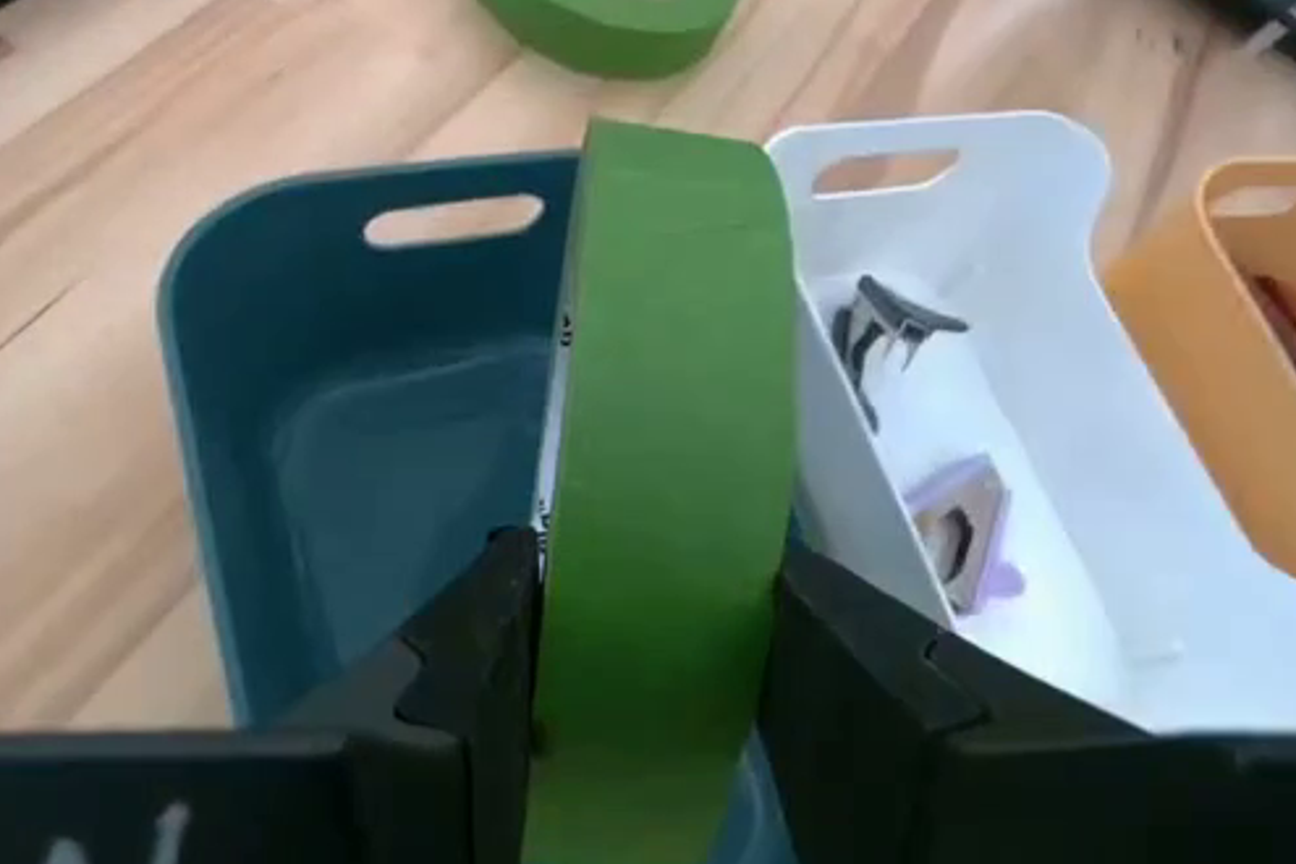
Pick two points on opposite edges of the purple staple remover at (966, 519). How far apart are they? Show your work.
Physical size ≈ 4.7 cm
Edge pixels: (943, 467), (1000, 596)
Size in the image = sqrt((1000 - 943)^2 + (596 - 467)^2) = 141 px
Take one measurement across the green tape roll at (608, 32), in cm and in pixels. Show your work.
Physical size ≈ 9.6 cm
Edge pixels: (490, 11), (731, 11)
Size in the image = 731 - 490 = 241 px
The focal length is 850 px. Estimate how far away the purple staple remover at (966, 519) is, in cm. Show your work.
Depth = focal length * physical size / size in the image = 850 * 4.7 / 141 = 28.3 cm
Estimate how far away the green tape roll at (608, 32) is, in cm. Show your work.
Depth = focal length * physical size / size in the image = 850 * 9.6 / 241 = 33.9 cm
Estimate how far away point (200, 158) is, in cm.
27.4
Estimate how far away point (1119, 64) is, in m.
0.445
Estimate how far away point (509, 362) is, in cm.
26.9
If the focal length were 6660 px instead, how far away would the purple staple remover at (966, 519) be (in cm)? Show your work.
Depth = focal length * physical size / size in the image = 6660 * 4.7 / 141 = 222.0 cm
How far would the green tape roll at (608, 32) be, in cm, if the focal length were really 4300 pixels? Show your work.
Depth = focal length * physical size / size in the image = 4300 * 9.6 / 241 = 171.3 cm
